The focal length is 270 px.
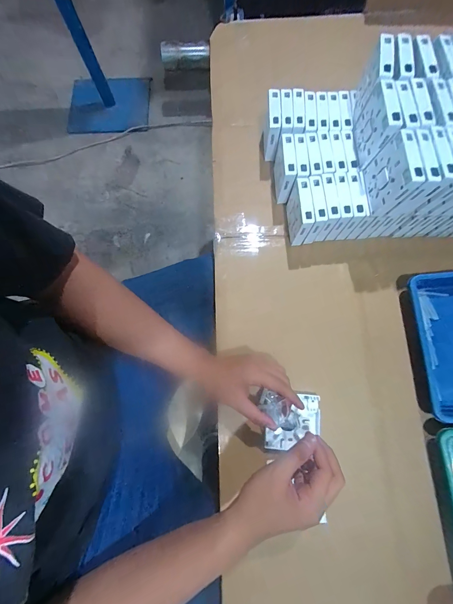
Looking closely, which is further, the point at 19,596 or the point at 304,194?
the point at 304,194

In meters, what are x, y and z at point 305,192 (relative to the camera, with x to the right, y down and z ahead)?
(0.134, -0.186, 0.457)

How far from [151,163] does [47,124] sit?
2.294 feet

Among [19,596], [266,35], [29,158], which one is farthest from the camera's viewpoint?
[29,158]

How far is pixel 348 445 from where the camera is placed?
52.0 cm

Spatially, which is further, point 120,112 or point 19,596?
point 120,112

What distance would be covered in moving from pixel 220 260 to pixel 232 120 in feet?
1.080

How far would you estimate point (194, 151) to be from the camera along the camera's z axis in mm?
1444

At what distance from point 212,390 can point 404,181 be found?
0.402 meters

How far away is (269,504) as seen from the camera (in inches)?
12.17

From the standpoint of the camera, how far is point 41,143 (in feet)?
4.764

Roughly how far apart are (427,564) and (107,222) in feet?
5.175

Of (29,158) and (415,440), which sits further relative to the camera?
(29,158)

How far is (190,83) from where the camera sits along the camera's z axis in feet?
4.739

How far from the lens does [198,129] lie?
1487 mm

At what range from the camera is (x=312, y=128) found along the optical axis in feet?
1.595

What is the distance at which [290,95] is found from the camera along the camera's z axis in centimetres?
50.1

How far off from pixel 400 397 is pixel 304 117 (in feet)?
1.780

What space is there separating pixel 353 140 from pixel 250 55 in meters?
0.446

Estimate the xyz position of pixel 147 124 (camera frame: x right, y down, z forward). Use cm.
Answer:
(-44.2, -98.7, 150.3)

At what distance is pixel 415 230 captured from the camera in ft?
1.623

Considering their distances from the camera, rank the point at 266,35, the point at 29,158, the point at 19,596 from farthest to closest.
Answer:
the point at 29,158, the point at 266,35, the point at 19,596

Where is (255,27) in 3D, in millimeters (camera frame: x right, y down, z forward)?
(72, -673, 663)
